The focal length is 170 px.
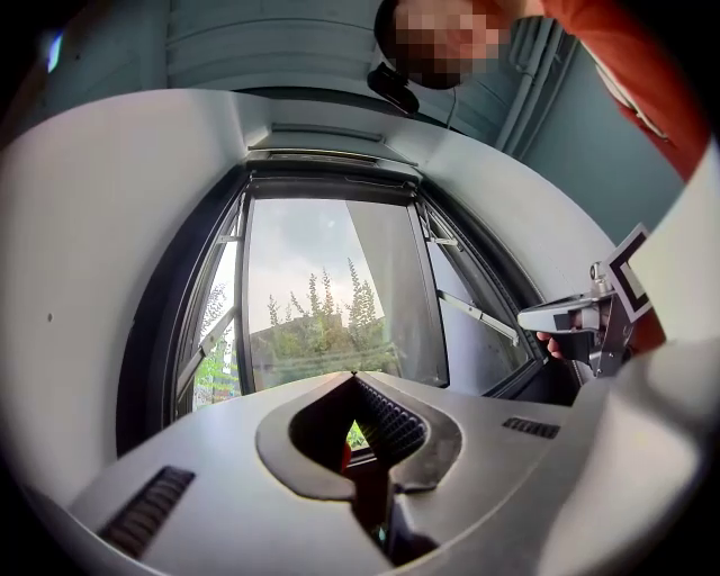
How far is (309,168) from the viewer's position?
525mm

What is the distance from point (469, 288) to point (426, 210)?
0.353 meters

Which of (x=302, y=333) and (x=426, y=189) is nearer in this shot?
(x=302, y=333)

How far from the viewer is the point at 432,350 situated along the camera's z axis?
605 millimetres

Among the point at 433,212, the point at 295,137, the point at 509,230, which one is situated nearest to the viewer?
the point at 509,230

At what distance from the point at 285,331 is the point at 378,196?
0.611 m

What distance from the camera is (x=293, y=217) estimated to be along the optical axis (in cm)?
56.4

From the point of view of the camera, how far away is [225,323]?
36.0cm

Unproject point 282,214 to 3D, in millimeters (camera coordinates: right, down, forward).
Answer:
(-273, -262, 556)

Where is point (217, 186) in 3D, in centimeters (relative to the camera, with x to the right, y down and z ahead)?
(-35.9, -25.8, 32.2)

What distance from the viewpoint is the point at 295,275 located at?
0.526 metres

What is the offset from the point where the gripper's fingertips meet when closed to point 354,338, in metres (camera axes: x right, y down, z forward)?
(-0.021, 0.110, 0.428)

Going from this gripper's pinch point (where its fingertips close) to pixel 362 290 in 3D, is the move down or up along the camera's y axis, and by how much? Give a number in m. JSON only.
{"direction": "up", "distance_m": 0.042}

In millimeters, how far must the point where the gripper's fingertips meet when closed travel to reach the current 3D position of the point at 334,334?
431

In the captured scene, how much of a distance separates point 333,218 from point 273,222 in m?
0.215

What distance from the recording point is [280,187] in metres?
0.530

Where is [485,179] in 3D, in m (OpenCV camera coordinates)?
(0.402, -0.345, 0.418)

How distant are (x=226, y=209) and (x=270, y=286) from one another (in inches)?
9.87

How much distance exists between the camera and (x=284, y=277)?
514 millimetres

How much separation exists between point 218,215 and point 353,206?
18.85 inches

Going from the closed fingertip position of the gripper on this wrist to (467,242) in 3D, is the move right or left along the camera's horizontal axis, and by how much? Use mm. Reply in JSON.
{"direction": "right", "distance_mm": 318}

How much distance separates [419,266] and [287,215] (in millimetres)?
542

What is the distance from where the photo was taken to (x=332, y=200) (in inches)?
24.56

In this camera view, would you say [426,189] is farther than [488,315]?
Yes

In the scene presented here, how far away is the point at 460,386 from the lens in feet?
1.946

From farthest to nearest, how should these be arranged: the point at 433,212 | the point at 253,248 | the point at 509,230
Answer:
1. the point at 433,212
2. the point at 253,248
3. the point at 509,230
